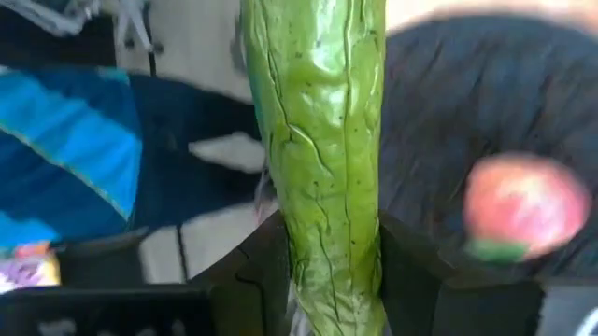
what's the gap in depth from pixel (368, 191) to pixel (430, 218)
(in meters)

0.234 m

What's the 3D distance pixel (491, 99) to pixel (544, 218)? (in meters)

0.121 m

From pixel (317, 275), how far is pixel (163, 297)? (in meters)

0.059 m

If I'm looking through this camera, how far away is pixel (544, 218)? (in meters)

0.224 m

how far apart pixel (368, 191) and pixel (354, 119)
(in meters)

0.021 m

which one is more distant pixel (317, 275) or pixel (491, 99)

pixel (491, 99)

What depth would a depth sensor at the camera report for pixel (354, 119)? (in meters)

0.074 m

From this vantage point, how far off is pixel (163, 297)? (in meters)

0.034 m

